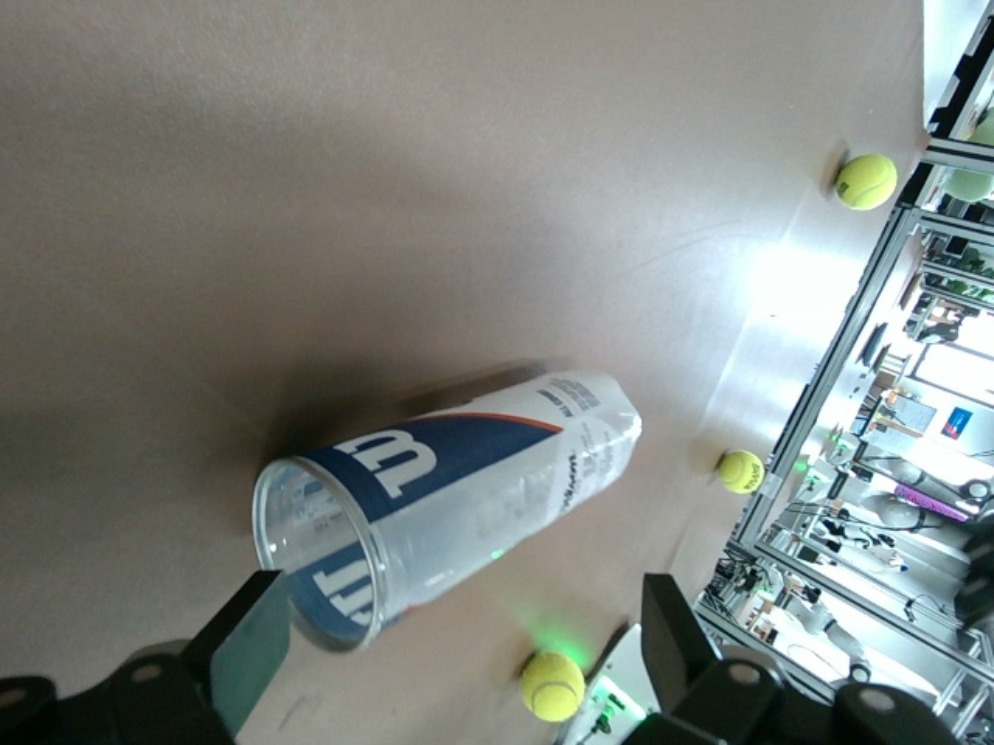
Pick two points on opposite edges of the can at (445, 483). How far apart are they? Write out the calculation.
True span ≈ 6.8 cm
Opposite edges: (405, 423), (495, 559)
Apparent span = √((495 − 405)² + (559 − 423)²) = 163 px
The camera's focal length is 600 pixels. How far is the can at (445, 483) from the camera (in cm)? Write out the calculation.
Distance = focal length × true span ÷ apparent span = 600 × 6.8 ÷ 163 = 25.0 cm
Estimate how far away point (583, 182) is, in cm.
32.6
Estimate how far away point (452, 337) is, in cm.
29.3
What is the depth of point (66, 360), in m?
0.164
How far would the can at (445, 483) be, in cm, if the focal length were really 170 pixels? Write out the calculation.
Distance = focal length × true span ÷ apparent span = 170 × 6.8 ÷ 163 = 7.1 cm
